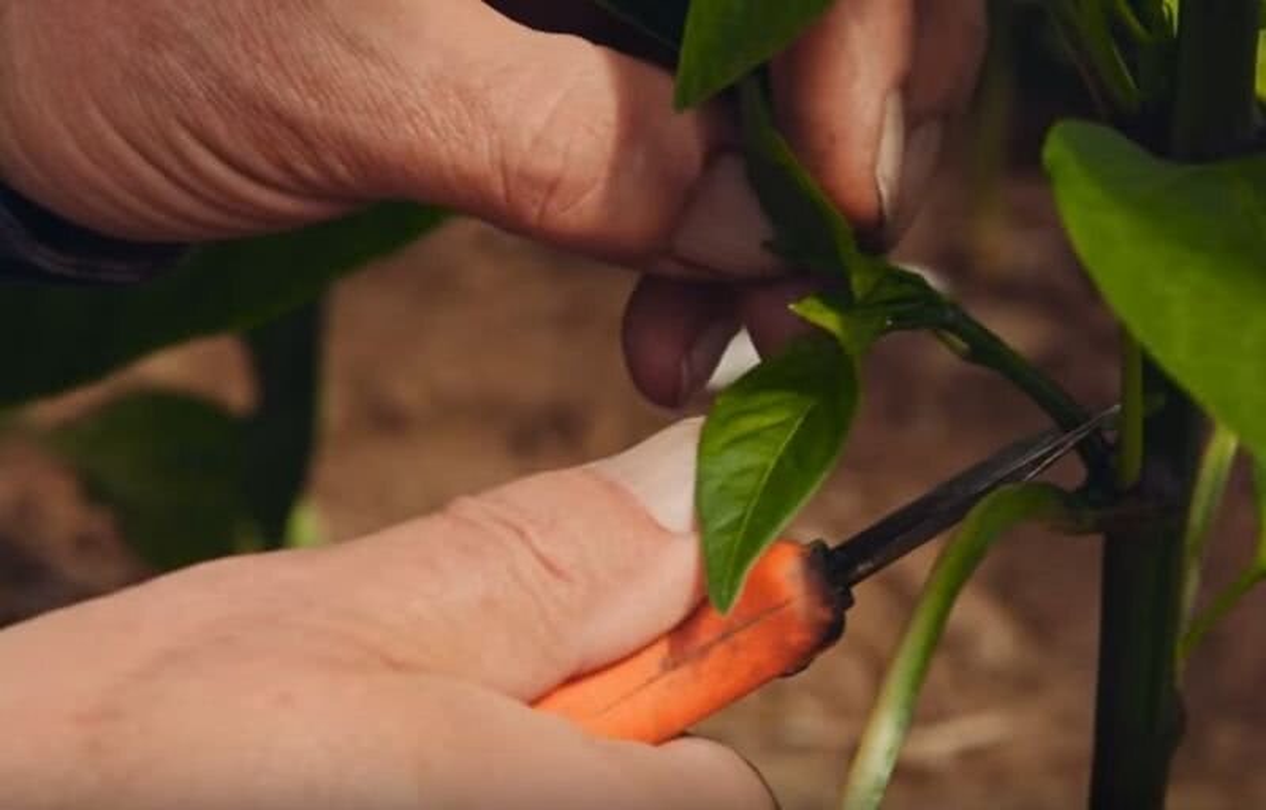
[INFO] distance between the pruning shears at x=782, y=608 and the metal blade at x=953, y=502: 1.4 inches.
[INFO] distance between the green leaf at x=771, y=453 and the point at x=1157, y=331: 3.7 inches.
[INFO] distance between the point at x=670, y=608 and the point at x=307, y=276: 11.7 inches.
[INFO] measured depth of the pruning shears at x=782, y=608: 22.8 inches.
